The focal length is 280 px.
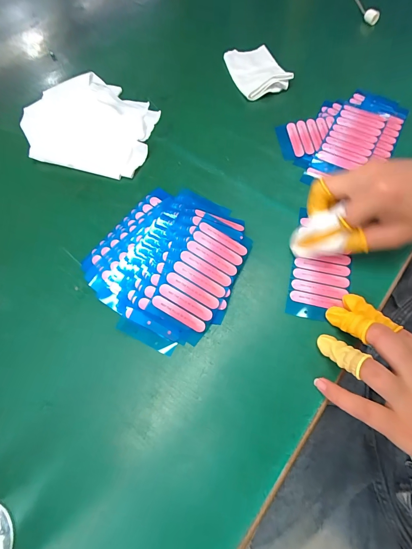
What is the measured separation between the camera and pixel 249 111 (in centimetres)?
36.6

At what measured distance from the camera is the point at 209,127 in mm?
354

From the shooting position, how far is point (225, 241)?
10.52 inches

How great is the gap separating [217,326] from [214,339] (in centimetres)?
1.2

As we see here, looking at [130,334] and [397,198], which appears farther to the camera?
[130,334]

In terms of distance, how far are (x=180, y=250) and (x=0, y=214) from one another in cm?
22.1

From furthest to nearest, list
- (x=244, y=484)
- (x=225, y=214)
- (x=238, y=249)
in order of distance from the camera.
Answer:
1. (x=225, y=214)
2. (x=238, y=249)
3. (x=244, y=484)

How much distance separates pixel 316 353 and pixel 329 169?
20.2 cm

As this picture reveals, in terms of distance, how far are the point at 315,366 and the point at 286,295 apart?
6.7 cm

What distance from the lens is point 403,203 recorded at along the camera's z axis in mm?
213

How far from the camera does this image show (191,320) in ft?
0.809

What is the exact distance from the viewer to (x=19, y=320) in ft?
0.874

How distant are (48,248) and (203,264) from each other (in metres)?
0.168

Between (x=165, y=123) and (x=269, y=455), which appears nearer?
(x=269, y=455)

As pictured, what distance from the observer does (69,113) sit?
354 millimetres

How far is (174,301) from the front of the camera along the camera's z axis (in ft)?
0.807

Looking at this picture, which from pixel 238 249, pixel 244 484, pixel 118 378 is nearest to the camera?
pixel 244 484

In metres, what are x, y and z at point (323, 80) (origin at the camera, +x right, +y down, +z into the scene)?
(0.158, -0.261, 0.379)

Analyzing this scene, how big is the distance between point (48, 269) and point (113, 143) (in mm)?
169

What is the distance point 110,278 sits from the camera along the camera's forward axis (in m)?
0.264

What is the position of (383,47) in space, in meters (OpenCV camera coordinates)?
(0.260, -0.332, 0.412)

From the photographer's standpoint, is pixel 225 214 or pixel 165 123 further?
pixel 165 123

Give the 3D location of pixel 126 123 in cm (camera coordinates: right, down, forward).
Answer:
(-9.9, -18.7, 35.0)
